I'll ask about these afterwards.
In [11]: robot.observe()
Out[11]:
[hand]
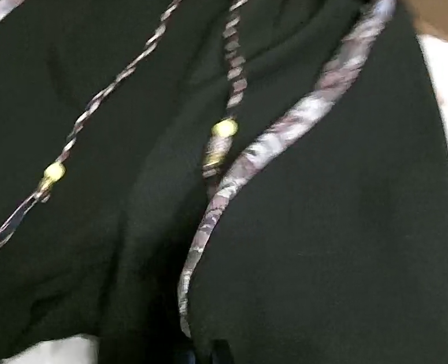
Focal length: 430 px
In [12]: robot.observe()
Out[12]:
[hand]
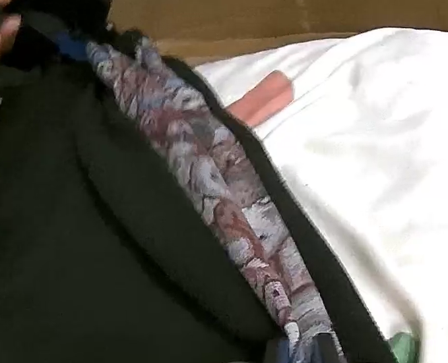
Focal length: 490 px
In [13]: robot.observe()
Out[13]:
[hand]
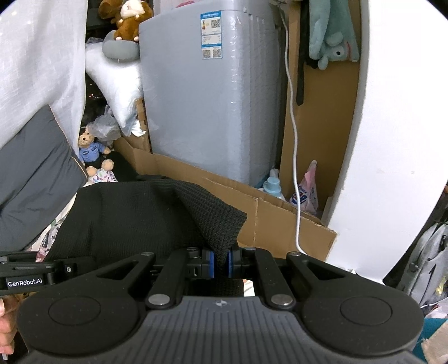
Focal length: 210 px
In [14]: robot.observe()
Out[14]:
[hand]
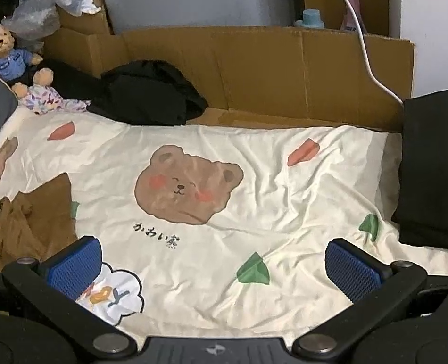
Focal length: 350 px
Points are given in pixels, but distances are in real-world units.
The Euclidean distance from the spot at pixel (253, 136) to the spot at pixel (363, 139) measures 23.5 centimeters.
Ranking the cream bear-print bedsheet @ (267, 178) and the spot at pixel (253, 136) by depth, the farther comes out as the spot at pixel (253, 136).
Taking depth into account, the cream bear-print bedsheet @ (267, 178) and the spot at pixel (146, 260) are 26.6 centimeters apart.
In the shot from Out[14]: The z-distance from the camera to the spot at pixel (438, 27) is 51.7 centimeters.
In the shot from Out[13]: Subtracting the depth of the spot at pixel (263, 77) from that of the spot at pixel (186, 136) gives 11.5 centimeters.
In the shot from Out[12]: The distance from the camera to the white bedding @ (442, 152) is 23.0 centimeters.
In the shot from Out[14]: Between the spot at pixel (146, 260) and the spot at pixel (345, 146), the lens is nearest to the spot at pixel (146, 260).
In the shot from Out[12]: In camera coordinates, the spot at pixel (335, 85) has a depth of 30.1 centimeters.
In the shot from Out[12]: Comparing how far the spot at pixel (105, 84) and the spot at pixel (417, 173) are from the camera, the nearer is the spot at pixel (417, 173).
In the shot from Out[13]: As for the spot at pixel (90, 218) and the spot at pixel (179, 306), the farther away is the spot at pixel (90, 218).
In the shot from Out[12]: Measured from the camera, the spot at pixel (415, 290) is 18.0 centimeters away.
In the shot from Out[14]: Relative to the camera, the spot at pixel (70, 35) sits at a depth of 90.8 centimeters.
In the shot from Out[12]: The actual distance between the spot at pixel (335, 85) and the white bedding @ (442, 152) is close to 9.4 centimeters.
